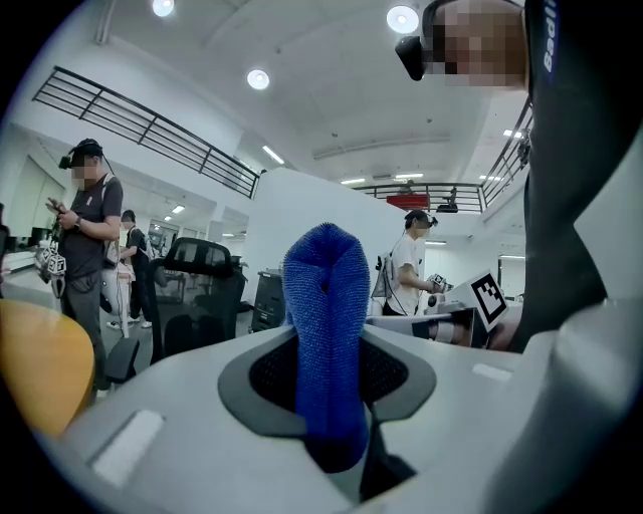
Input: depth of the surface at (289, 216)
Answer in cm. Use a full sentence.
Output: In camera coordinates, the surface at (289, 216) has a depth of 297.8 cm.
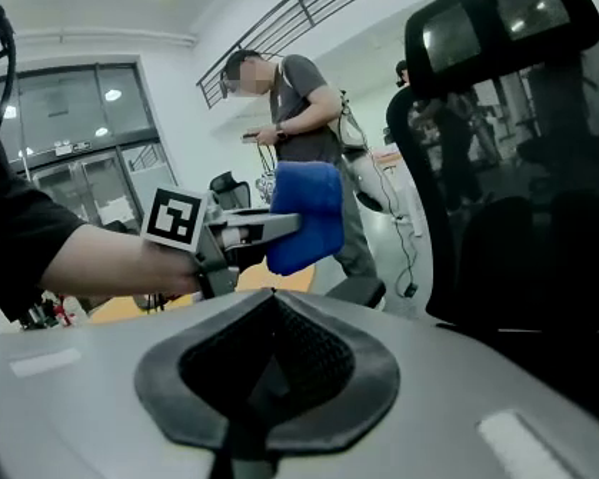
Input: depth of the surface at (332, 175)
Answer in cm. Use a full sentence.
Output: In camera coordinates, the surface at (332, 175) has a depth of 26.4 cm.
